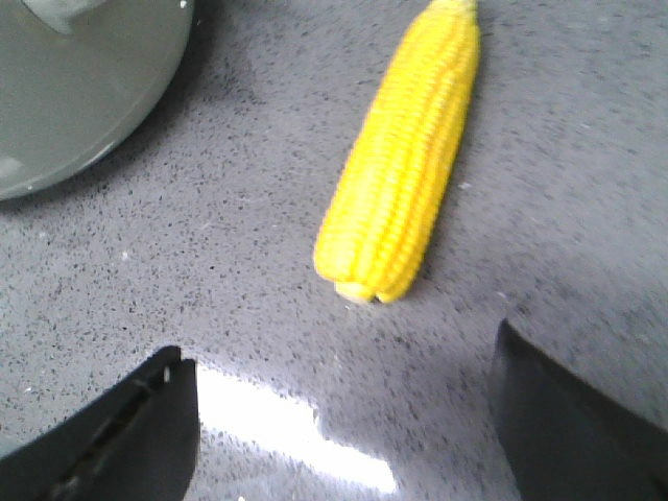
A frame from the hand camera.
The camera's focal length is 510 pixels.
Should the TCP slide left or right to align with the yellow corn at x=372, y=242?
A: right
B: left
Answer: A
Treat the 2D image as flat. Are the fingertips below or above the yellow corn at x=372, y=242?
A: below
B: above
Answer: A
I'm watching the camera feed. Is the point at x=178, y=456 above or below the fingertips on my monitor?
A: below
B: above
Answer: A
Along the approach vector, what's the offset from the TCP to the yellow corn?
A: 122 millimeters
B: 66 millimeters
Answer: A
